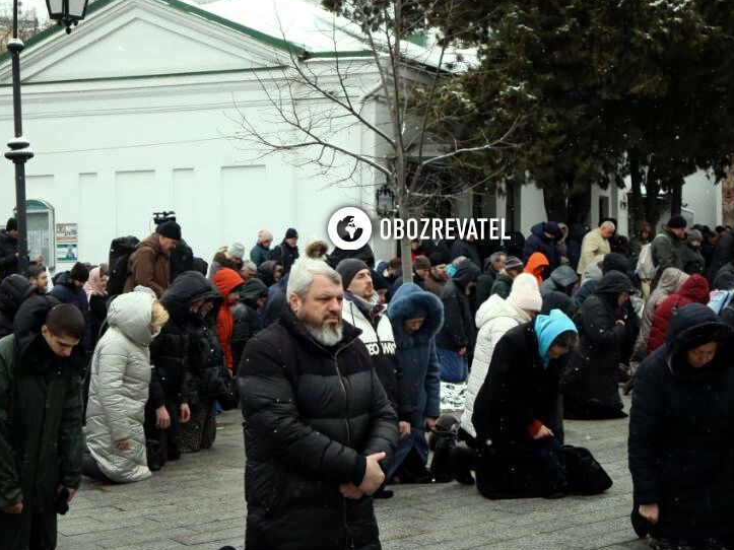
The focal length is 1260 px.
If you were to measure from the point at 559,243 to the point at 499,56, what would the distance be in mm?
5768

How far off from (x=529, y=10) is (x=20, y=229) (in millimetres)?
12345

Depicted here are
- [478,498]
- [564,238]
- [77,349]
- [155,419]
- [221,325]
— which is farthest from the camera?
[564,238]

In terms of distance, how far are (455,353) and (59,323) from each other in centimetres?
571

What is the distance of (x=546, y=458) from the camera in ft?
30.1

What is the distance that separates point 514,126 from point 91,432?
1283cm

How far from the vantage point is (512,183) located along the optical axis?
27.0 meters

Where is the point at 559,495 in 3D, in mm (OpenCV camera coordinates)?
(1412, 1616, 9213)

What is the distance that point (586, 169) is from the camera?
2368 cm

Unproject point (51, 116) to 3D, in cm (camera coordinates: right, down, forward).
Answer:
(-660, -333, 2674)

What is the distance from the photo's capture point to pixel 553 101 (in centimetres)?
2400

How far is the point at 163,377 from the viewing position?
11028mm

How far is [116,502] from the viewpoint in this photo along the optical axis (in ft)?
31.4

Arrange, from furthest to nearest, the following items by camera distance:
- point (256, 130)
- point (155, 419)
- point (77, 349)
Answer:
point (256, 130)
point (155, 419)
point (77, 349)

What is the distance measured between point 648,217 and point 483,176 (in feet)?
18.5

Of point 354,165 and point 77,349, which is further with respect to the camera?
point 354,165

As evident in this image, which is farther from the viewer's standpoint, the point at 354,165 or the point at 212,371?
the point at 354,165

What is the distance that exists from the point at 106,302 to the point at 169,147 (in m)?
14.3

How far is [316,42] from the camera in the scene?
25.8 metres

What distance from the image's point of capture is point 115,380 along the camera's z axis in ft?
33.8

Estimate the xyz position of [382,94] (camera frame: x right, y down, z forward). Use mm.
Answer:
(294, -3455, 24215)

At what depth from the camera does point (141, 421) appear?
1052cm
